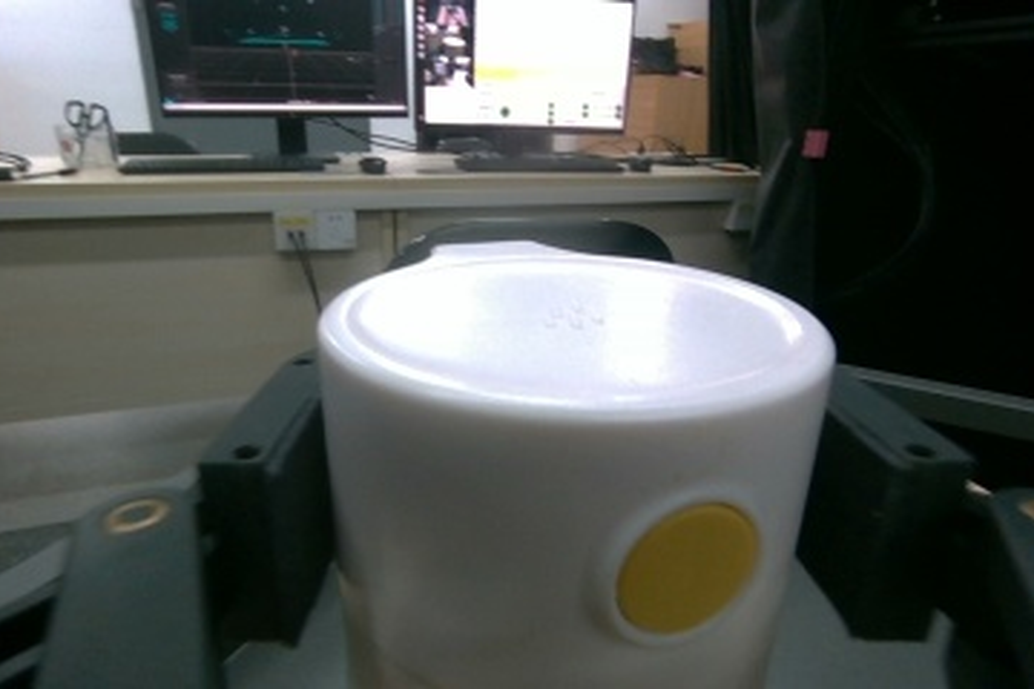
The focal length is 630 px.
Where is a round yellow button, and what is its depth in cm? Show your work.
Location: (687, 566)
Opposite edges: (631, 622), (743, 511)
Span in the image = sqrt((743 - 631)**2 + (622 - 511)**2) = 158 px
Physical span ~ 1.5 cm
Distance from the camera = focal length * physical span / span in the image = 630 * 1.5 / 158 = 6.0 cm
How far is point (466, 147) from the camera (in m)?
1.785
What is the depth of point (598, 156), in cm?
171.9
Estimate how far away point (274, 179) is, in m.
1.356
